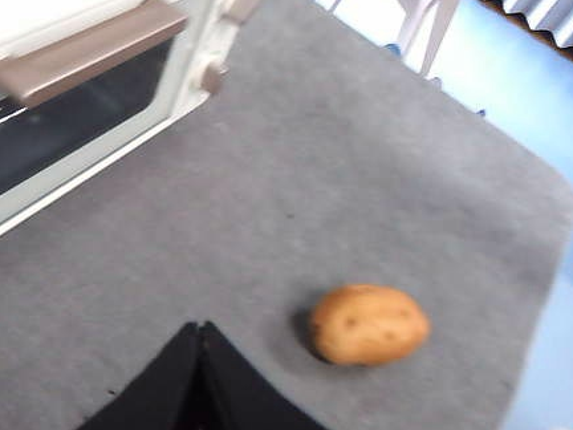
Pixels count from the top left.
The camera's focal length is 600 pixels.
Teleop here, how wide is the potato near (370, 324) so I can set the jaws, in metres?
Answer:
0.062 metres.
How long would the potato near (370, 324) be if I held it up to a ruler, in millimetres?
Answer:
95 millimetres.
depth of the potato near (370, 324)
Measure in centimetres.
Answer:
45.1 centimetres.
